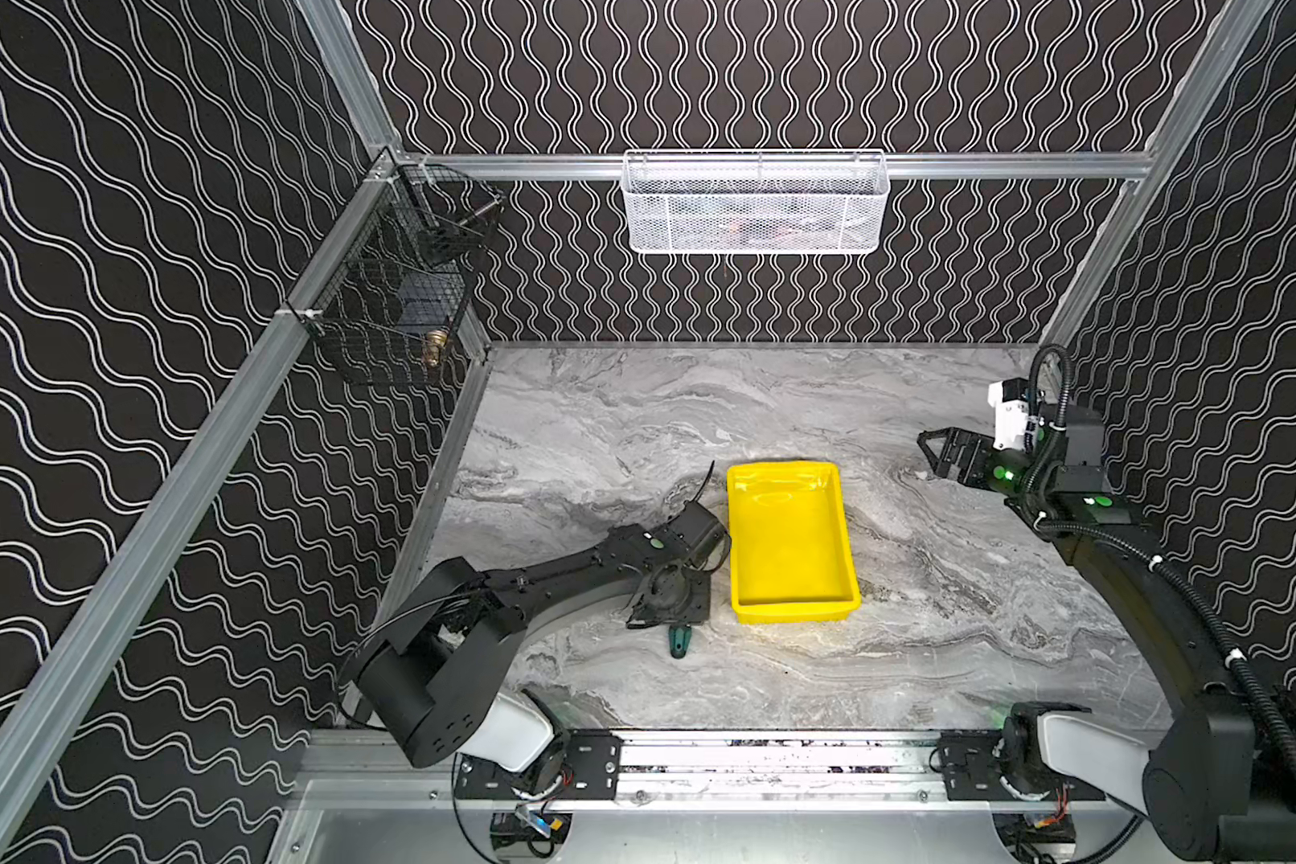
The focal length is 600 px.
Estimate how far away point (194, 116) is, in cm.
60.2
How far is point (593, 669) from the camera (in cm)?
84.5
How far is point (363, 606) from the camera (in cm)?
89.5
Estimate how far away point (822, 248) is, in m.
0.934
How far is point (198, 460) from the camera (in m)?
0.583
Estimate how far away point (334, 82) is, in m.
0.835
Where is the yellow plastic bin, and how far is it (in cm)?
(790, 546), 93.5 cm
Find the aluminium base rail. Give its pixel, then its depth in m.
(655, 769), 0.767 m
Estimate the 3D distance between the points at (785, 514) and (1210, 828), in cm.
63.8
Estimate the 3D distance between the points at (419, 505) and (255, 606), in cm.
35.7
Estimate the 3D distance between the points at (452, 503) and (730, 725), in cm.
57.5
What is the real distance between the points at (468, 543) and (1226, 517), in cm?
111.5
